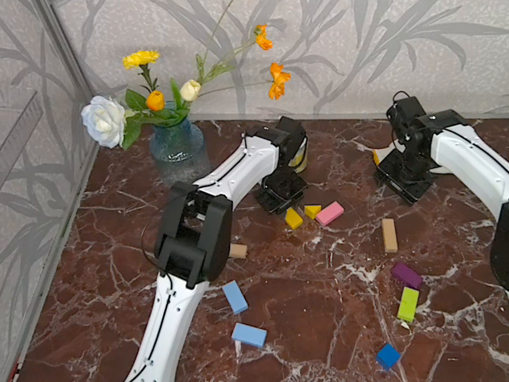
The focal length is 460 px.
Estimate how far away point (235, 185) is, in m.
0.68
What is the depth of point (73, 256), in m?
0.98
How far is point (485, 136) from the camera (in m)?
1.20
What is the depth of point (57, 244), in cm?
105.3
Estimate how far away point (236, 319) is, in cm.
89.0
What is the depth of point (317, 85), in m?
1.20
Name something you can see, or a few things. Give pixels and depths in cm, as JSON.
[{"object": "purple block", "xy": [409, 275], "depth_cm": 94.8}, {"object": "pink rectangular block", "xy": [329, 214], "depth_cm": 103.4}, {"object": "lime green block", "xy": [407, 309], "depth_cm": 89.4}, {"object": "blue glass vase", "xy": [182, 142], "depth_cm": 101.2}, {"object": "dark blue cube block", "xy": [388, 356], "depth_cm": 83.9}, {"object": "artificial flower bouquet", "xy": [107, 121], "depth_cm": 76.0}]
